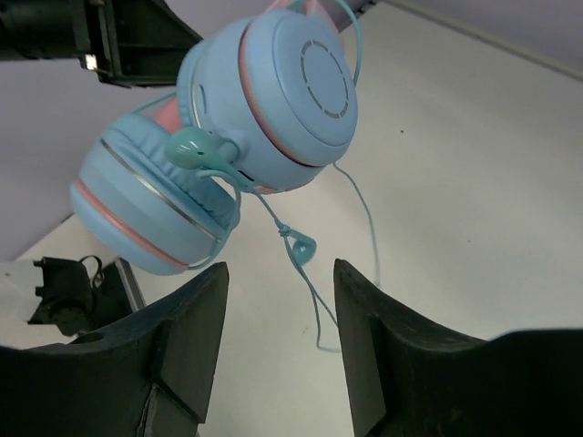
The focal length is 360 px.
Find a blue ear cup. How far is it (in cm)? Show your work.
Position in the image: (162, 218)
Endpoints: (94, 145), (203, 258)
Size in pixels = sqrt((203 - 94)^2 + (258 - 145)^2) = 157 px
Actual size: about 6.9 cm
Depth = focal length * actual size / size in pixels = 360 * 6.9 / 157 = 15.8 cm
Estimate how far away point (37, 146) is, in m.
0.618
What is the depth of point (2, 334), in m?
0.646
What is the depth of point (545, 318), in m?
0.376
